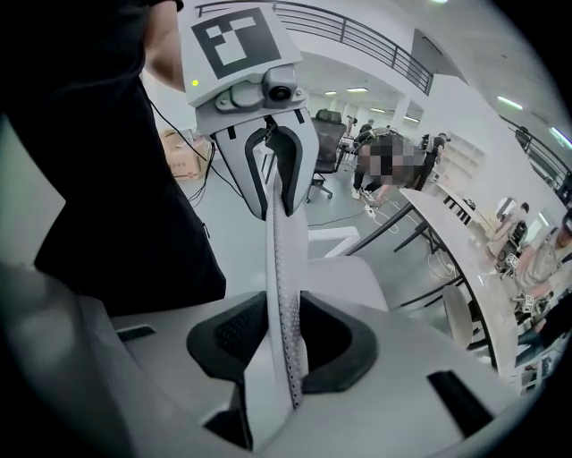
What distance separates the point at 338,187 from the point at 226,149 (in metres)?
2.289

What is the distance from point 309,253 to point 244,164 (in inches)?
47.14

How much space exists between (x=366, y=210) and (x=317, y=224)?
2.980 feet

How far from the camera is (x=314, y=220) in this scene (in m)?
1.525

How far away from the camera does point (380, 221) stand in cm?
167.6

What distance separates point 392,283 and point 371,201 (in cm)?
137.8

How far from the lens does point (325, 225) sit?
149.2 cm

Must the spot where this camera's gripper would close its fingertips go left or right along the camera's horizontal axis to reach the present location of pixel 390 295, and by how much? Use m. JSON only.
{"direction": "right", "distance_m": 0.935}

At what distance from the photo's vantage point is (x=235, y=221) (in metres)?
1.410

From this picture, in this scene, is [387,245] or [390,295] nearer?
[390,295]

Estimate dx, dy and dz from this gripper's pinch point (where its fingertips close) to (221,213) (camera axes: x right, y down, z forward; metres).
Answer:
(-0.741, -0.223, 1.360)

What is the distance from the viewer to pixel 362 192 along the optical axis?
6.709 ft

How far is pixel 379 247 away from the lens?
4.321 feet

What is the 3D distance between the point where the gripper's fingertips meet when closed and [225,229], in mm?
1365

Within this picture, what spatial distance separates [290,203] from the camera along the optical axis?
0.146 m

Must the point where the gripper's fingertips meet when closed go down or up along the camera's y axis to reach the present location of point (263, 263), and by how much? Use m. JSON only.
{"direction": "down", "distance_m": 0.251}

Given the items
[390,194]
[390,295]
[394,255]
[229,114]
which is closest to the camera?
[229,114]

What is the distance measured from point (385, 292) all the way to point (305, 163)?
136.9cm

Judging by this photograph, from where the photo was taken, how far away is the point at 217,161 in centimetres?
238.0

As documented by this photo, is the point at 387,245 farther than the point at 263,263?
Yes

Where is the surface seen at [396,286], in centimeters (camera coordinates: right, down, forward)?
(104.6, 55.6, 101.0)

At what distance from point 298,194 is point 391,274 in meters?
1.499

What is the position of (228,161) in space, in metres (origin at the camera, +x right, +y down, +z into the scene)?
(-0.054, -0.062, 0.113)

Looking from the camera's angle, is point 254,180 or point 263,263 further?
point 263,263

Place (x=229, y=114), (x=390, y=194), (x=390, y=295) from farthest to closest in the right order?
1. (x=390, y=194)
2. (x=390, y=295)
3. (x=229, y=114)

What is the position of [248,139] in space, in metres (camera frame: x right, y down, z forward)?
(-0.036, -0.083, 0.111)

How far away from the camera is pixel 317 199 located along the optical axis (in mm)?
1782
